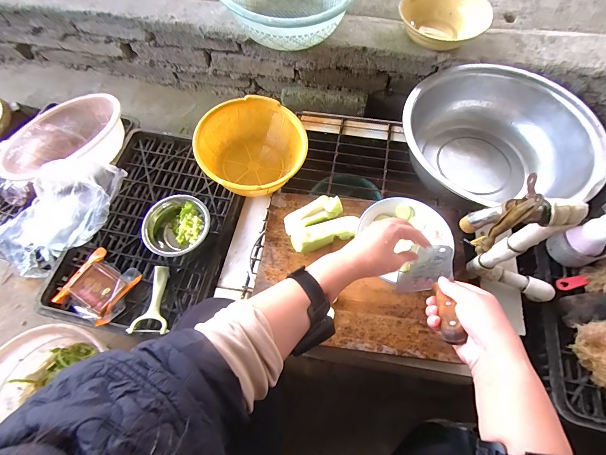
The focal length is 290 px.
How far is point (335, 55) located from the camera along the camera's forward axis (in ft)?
2.411

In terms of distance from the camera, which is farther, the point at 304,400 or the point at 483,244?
the point at 304,400

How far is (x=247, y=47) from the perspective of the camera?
0.767 m

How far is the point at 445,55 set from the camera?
2.243 feet

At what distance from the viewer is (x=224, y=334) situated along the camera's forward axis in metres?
0.297

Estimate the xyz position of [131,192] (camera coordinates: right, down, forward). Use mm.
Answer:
(-407, -84, 698)

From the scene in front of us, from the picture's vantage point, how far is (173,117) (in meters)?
0.889

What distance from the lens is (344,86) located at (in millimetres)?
815

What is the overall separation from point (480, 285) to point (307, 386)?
0.479 metres

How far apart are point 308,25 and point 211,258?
51.9 cm

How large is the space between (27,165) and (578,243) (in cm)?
118.3

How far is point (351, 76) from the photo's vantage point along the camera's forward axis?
784 millimetres

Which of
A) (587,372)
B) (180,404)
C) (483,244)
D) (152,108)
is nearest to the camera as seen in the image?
(180,404)

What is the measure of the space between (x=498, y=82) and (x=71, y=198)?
3.131ft

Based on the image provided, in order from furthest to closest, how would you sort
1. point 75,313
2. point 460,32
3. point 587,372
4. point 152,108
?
1. point 152,108
2. point 460,32
3. point 75,313
4. point 587,372

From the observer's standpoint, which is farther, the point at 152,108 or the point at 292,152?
the point at 152,108

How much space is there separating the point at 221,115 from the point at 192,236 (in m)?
0.277

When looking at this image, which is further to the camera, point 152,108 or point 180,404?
point 152,108

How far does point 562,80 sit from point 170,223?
3.109ft

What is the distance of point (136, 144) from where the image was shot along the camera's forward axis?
0.745 metres

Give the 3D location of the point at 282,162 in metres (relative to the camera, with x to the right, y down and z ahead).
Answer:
(-0.051, -0.158, 0.711)

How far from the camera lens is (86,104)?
2.461ft

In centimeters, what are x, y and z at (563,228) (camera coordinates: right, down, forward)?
(29.7, 0.1, 33.5)
